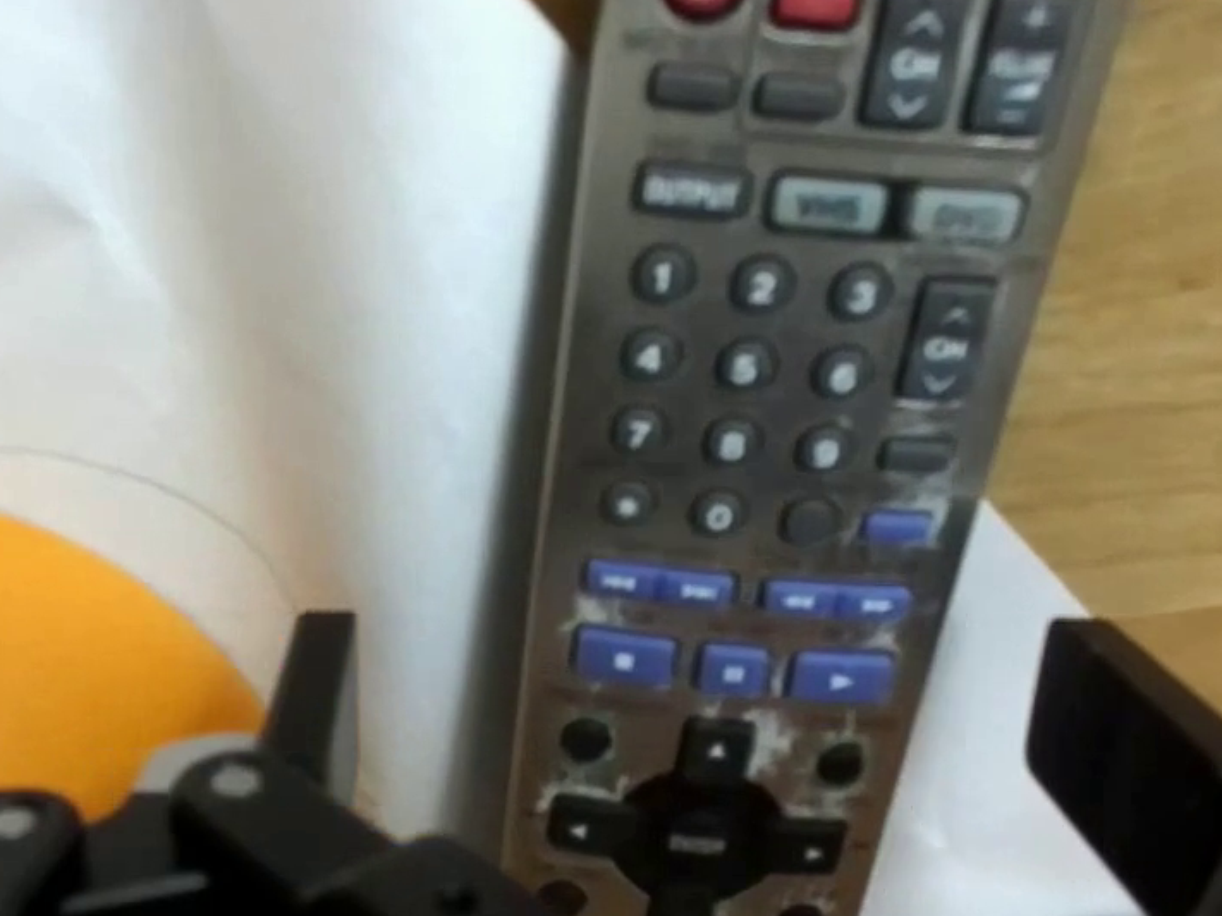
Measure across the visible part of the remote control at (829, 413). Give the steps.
Real size ≈ 4.9 cm
Opposite edges: (560, 373), (996, 438)
Apparent size = √((996 - 560)² + (438 - 373)²) = 441 px
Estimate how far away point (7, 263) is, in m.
0.155
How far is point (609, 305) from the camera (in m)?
0.139
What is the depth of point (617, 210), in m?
0.134
